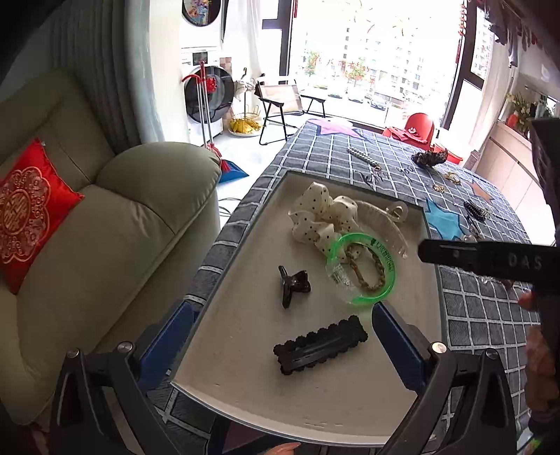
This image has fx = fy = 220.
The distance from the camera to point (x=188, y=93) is 1175 mm.
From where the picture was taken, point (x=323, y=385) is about 147 mm away.
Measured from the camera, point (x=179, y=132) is 931 mm away.
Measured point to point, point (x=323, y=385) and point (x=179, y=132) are 1181 mm apart.
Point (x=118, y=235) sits 358 mm from the camera.
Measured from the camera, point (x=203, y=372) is 147 mm away.
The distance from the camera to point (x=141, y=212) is 396 mm.
